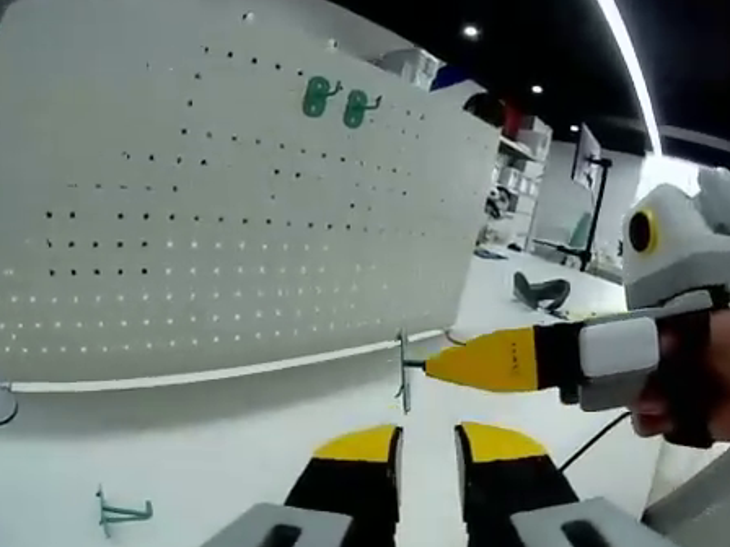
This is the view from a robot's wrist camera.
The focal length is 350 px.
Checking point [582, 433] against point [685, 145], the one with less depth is point [582, 433].
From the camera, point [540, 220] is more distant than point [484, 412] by 4.11 m.
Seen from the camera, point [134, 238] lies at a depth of 0.27 m.
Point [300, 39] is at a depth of 0.29 m.
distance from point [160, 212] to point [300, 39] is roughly 0.21 m
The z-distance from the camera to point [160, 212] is 0.27 m.
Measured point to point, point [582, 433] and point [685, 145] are 5.64 m apart.
